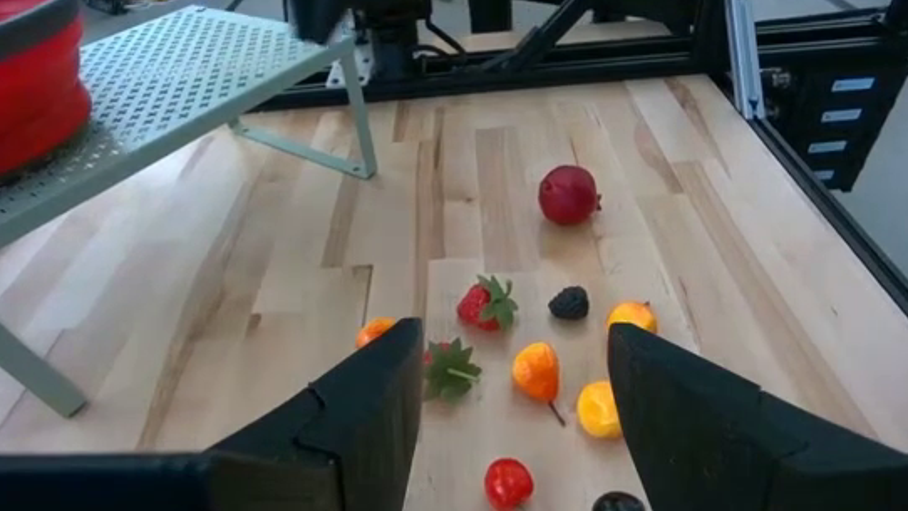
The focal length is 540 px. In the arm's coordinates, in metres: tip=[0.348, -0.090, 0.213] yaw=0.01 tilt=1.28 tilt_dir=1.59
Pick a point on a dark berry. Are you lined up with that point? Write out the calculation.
Dark berry: pixel (568, 307)
Going straight down, the gripper lands: below the picture
Error right in the picture ≈ 0.052 m
Error up in the picture ≈ 0.190 m
Picture right, in the arm's axes = (cos(yaw), sin(yaw)) = (cos(0.01), sin(0.01)) = (1.000, 0.010)
Picture up, in the arm's axes = (-sin(yaw), cos(yaw)) = (-0.010, 1.000)
Move = error right · picture right + error up · picture up = 0.052 · (1.000, 0.010) + 0.190 · (-0.010, 1.000) = (0.050, 0.191) m
New position = tip + move = (0.348, -0.090) + (0.050, 0.191) = (0.398, 0.101) m
Distance to move = √(0.050² + 0.191²) = 0.197 m
Lined up (within 0.02 m)? 0.197 ≥ 0.02, so no
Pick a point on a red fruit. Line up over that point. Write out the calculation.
Red fruit: pixel (568, 198)
Going straight down, the gripper lands: below the picture
Error right in the picture ≈ 0.065 m
Error up in the picture ≈ 0.284 m
Picture right, in the arm's axes = (cos(yaw), sin(yaw)) = (cos(0.01), sin(0.01)) = (1.000, 0.010)
Picture up, in the arm's axes = (-sin(yaw), cos(yaw)) = (-0.010, 1.000)
Move = error right · picture right + error up · picture up = 0.065 · (1.000, 0.010) + 0.284 · (-0.010, 1.000) = (0.062, 0.285) m
New position = tip + move = (0.348, -0.090) + (0.062, 0.285) = (0.410, 0.195) m
Distance to move = √(0.062² + 0.285²) = 0.292 m
Lined up already (within 0.02 m)? 0.292 ≥ 0.02, so no
